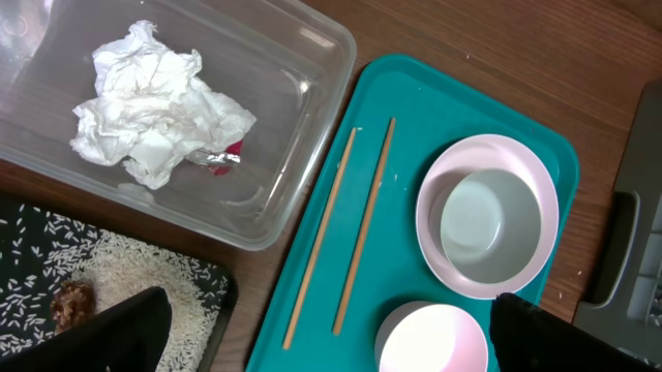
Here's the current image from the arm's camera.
range to the round white plate at (488, 151) from gripper tips ... 0.36 m
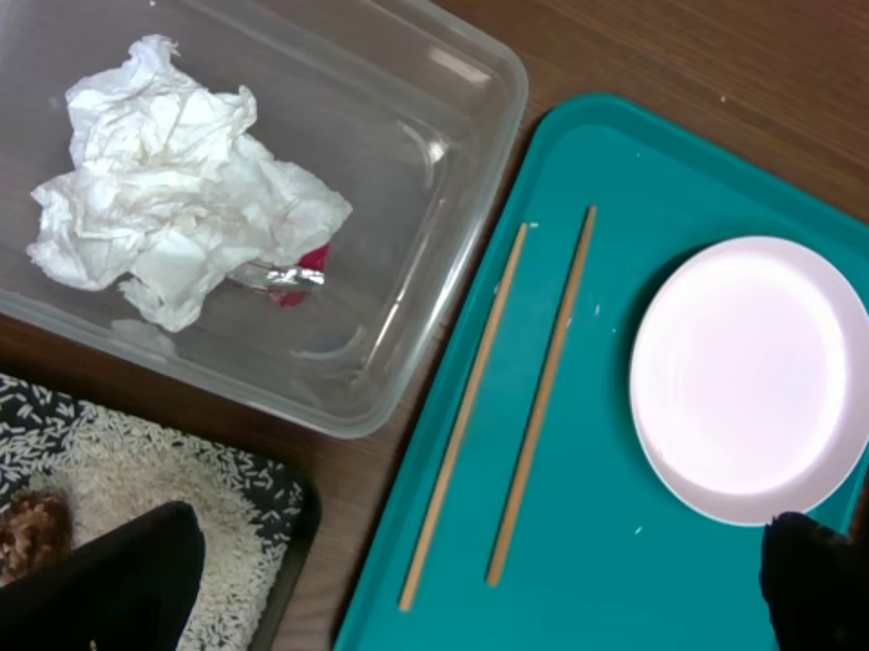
range to the round white plate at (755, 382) from gripper tips ... 0.35 m
